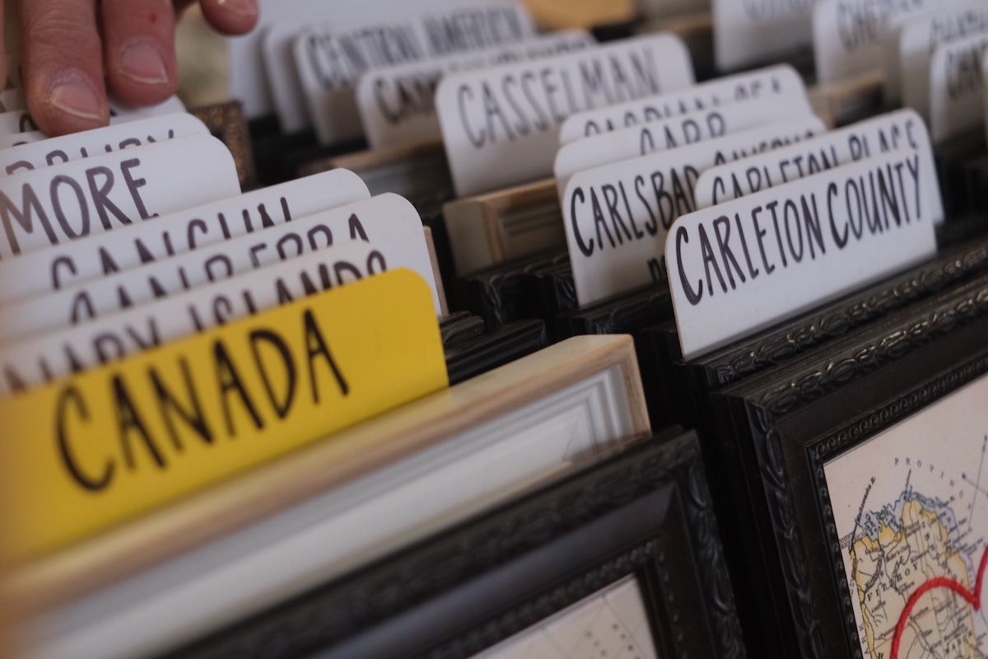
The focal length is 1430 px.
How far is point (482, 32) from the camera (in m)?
0.620
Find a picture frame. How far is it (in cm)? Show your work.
Pixel: (504, 226)
Edge pixels: (450, 241), (561, 208)
Size in the image = √((561 − 450)² + (241 − 208)²) = 116 px
True size ≈ 3.9 cm
Depth = focal length × true size ÷ size in the image = 1430 × 3.9 ÷ 116 = 48.1 cm
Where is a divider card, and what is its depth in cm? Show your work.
Pixel: (795, 248)
Edge pixels: (673, 300), (934, 177)
Size in the image = √((934 − 673)² + (300 − 177)²) = 289 px
True size ≈ 8.8 cm
Depth = focal length × true size ÷ size in the image = 1430 × 8.8 ÷ 289 = 43.5 cm
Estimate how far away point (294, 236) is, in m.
0.377
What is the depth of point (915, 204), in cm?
47.5
